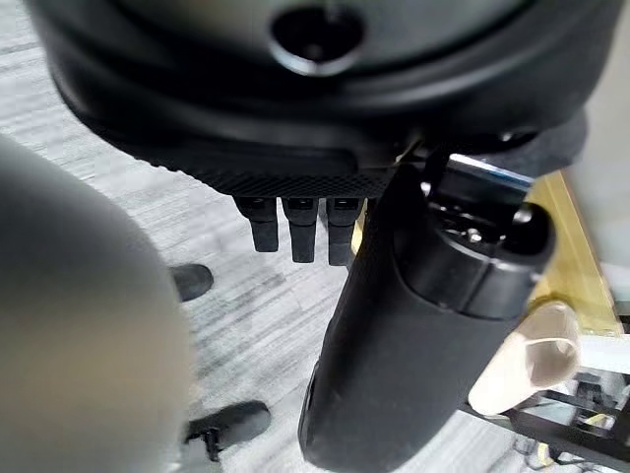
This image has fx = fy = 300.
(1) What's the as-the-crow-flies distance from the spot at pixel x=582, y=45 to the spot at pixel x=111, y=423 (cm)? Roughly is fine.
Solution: 18
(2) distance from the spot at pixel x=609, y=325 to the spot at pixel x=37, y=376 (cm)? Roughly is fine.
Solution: 62
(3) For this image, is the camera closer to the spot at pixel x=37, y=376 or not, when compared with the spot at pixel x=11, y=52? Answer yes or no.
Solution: Yes
